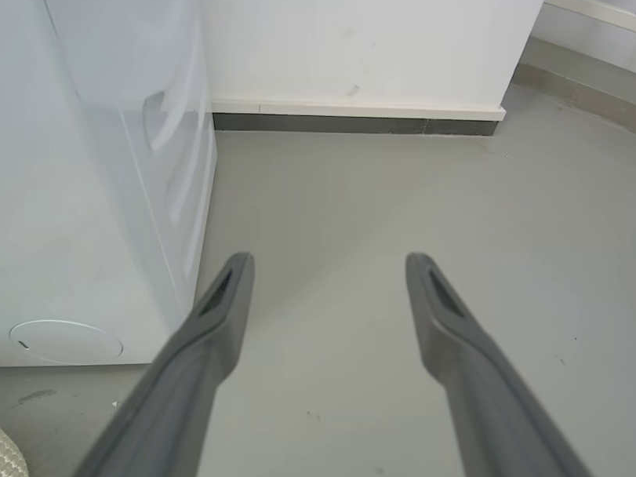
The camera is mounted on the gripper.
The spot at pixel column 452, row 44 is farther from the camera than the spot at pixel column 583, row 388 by 289 mm.
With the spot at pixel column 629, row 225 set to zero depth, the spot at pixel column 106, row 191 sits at -502 mm.
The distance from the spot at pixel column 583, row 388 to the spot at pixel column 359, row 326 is 326 mm.
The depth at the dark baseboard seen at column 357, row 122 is 927 mm.
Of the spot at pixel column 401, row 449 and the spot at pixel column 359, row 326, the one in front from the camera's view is the spot at pixel column 401, row 449.
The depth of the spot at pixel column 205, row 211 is 684 mm.
